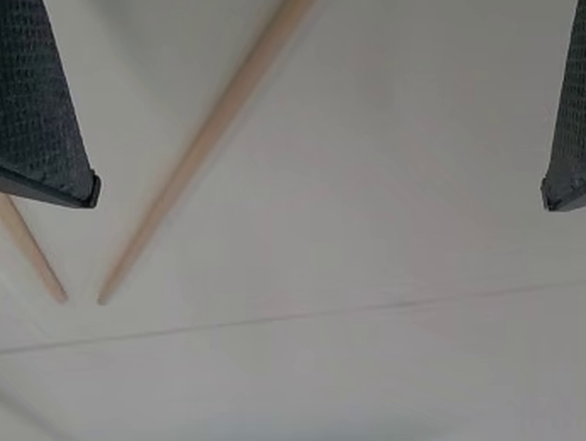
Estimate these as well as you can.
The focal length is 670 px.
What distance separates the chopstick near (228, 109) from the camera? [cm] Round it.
23 cm
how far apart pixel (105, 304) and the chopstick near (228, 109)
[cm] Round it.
14 cm
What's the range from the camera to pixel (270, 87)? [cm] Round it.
22 cm
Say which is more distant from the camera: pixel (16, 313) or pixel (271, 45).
pixel (16, 313)
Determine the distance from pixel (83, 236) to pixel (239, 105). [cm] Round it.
10 cm
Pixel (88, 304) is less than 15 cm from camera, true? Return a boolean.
false
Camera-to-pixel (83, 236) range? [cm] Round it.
28 cm
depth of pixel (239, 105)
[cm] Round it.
23 cm
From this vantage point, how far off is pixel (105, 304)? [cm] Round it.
33 cm
